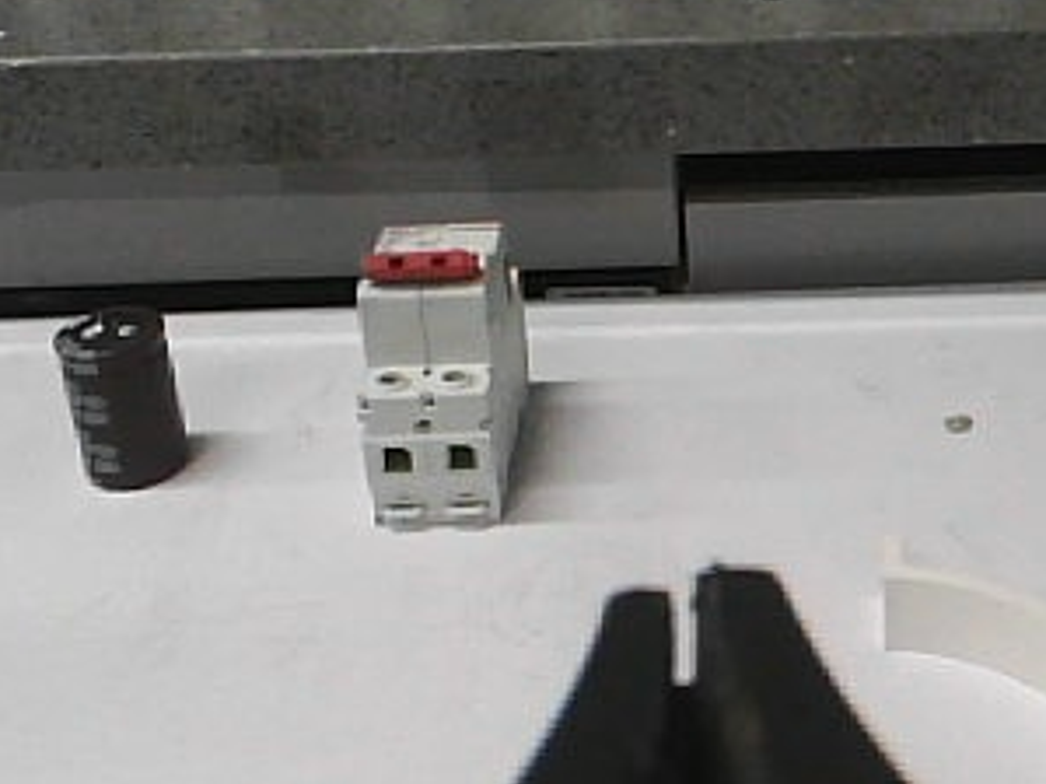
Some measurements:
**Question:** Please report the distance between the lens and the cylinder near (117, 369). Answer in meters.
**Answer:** About 0.486 meters from the camera.

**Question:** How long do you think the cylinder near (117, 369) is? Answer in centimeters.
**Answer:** Around 5.3 centimeters, longest side.

